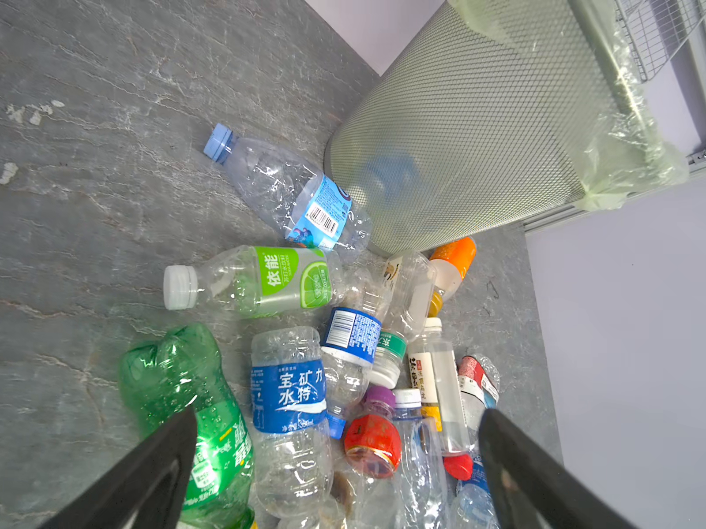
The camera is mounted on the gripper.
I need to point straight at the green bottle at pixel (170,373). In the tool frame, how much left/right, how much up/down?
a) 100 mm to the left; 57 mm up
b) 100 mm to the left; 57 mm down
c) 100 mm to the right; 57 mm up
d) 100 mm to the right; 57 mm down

b)

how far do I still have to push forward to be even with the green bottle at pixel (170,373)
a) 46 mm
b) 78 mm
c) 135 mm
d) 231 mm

b)

